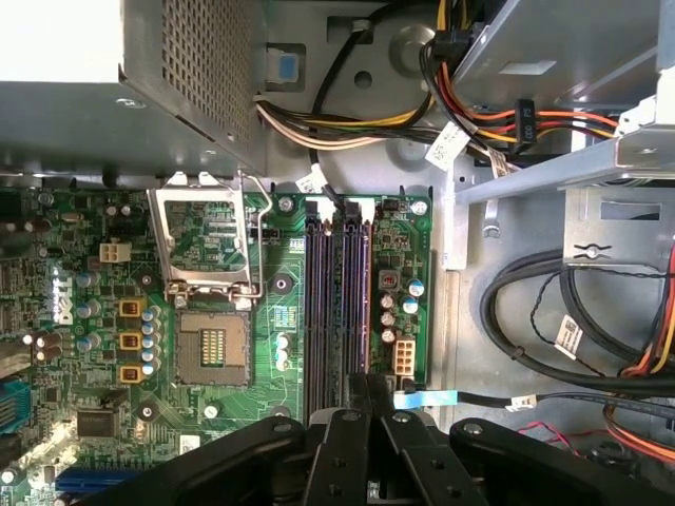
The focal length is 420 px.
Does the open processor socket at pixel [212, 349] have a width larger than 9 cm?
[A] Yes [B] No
B

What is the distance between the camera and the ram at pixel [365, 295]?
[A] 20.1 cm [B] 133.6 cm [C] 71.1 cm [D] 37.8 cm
A

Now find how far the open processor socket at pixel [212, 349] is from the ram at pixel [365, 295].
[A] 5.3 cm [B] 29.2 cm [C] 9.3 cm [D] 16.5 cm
C

